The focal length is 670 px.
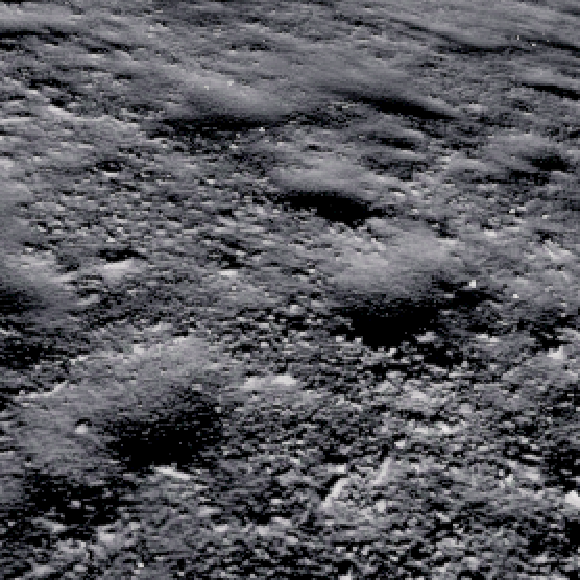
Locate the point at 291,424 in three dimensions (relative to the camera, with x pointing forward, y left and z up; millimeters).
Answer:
(2976, -3, -523)

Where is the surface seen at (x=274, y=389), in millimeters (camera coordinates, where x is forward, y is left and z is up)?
(3095, 70, -399)

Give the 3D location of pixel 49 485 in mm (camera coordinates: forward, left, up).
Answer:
(2556, 850, -650)

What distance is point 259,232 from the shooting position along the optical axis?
3.93 meters

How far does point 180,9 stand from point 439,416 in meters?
5.24

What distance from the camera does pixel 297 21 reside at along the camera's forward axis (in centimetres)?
707

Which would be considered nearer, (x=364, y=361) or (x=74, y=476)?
(x=74, y=476)

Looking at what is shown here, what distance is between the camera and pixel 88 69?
16.7ft

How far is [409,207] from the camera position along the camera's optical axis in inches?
177

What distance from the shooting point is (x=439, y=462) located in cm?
300

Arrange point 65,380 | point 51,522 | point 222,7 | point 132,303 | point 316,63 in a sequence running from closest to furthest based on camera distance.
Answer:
point 51,522
point 65,380
point 132,303
point 316,63
point 222,7

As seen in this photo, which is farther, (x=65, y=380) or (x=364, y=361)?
(x=364, y=361)

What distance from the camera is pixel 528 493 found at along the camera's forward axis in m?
2.99

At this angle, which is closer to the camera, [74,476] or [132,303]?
[74,476]

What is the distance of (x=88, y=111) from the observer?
458 centimetres

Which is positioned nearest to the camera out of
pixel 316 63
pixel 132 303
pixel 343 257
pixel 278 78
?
pixel 132 303

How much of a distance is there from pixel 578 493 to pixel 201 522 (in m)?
1.58

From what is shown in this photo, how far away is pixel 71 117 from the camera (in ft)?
14.7

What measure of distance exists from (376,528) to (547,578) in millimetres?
637

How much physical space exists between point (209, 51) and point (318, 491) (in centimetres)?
438

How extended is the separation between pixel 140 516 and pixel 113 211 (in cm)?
180

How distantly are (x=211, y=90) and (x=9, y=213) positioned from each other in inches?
88.3

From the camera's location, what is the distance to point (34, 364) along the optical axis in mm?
2913
